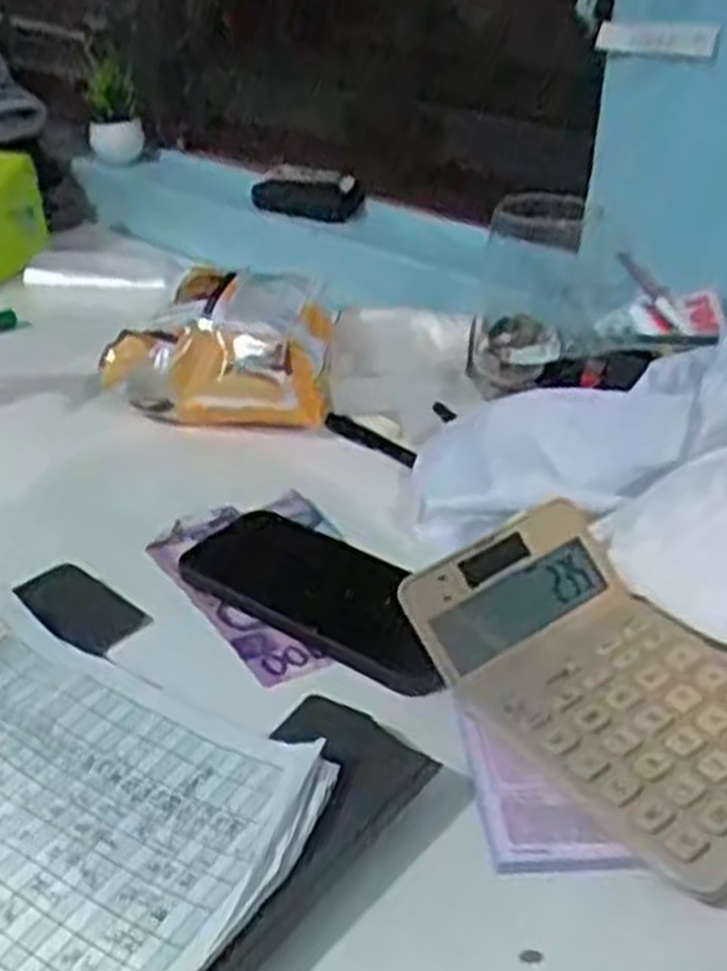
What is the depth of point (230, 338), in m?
0.697
